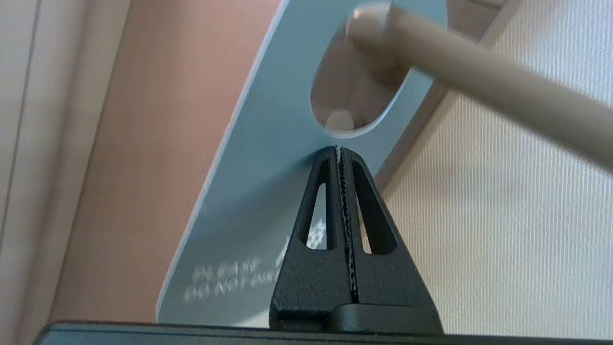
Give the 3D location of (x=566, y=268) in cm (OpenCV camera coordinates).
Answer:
(11.1, 4.0, 13.1)

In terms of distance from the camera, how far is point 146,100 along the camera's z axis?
37.6cm

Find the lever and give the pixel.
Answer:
(479,90)

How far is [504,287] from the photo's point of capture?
0.470ft

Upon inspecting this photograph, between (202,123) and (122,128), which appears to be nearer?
(202,123)

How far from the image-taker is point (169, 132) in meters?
0.36

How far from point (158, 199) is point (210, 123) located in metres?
0.14

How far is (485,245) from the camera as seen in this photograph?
0.15 m

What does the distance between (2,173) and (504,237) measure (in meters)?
0.52

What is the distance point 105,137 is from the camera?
1.454 ft

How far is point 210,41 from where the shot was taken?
30.5cm

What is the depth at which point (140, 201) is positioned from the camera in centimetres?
40.9

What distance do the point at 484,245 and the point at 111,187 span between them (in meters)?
0.48

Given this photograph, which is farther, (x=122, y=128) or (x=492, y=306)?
(x=122, y=128)

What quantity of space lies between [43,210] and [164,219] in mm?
211

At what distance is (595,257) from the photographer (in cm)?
12.5

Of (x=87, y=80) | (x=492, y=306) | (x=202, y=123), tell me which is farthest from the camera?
(x=87, y=80)

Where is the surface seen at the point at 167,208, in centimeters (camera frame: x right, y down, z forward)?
(-17.1, 4.2, 37.5)
